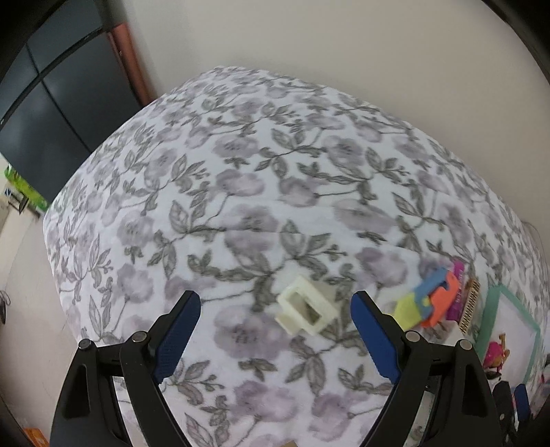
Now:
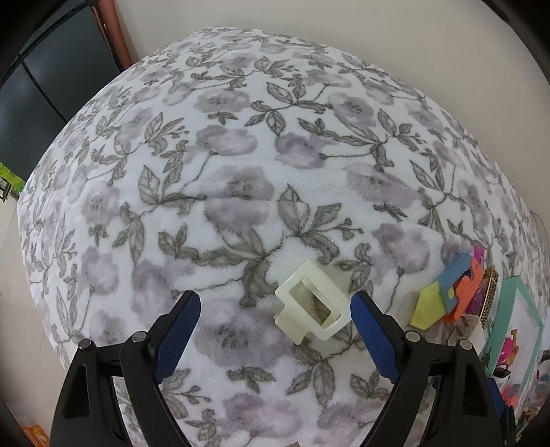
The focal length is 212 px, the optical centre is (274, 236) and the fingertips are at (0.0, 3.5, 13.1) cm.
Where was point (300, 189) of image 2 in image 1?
[298, 223]
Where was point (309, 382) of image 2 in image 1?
[303, 372]
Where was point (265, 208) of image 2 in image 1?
[270, 238]
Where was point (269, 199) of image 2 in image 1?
[273, 231]
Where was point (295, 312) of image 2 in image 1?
[293, 316]
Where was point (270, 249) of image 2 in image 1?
[274, 268]
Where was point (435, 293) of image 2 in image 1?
[411, 302]
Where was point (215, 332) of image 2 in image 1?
[230, 331]
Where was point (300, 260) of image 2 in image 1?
[296, 276]
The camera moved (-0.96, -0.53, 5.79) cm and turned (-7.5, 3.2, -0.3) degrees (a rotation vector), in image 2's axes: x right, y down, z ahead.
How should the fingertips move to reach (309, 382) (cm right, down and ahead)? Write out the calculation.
Same point in image 1: (303, 372)
Lens distortion: noticeable, but triangulation still works here
With the camera's turn undone = (303, 372) rotated by (7.5, -3.2, 0.3) degrees = (289, 335)
Shift in y = 335 − 382 = -47 px
Pixels from centre = 335 − 236 = 99 px
Depth = (focal length × move down − pixels from centre × move ahead) ÷ shift = (212 × (-0.53) − 99 × 5.79) ÷ (-47) = (-112.36 − 573.21) ÷ (-47) = -685.57 ÷ (-47) = 14.6 cm
Right of the camera ≈ 3.0 cm
Down from the camera ≈ 12.4 cm
Offset = (right, down, depth) − fingertips = (3.0, 12.4, 14.6) − (0.0, 3.5, 13.1) = (3.0, 8.9, 1.5) cm
Between the fingers? no
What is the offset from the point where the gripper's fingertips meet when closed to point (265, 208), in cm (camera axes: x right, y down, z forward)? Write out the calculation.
Same point in image 1: (270, 238)
Lens distortion: small
With the camera's turn undone = (270, 238) rotated by (7.5, -3.2, 0.3) degrees = (258, 210)
Shift in x = 258 − 265 = -7 px, too small to triangulate
Depth by eye ≈ 18.1 cm
Right of the camera = (x − centre x) × depth ÷ focal length = (265 − 274) × 18.1 ÷ 212 = -0.8 cm
Down from the camera = (y − centre y) × depth ÷ focal length = (208 − 236) × 18.1 ÷ 212 = -2.4 cm
Offset = (right, down, depth) − fingertips = (-0.8, -2.4, 18.1) − (0.0, 3.5, 13.1) = (-0.8, -5.9, 5.0) cm
Between the fingers? no
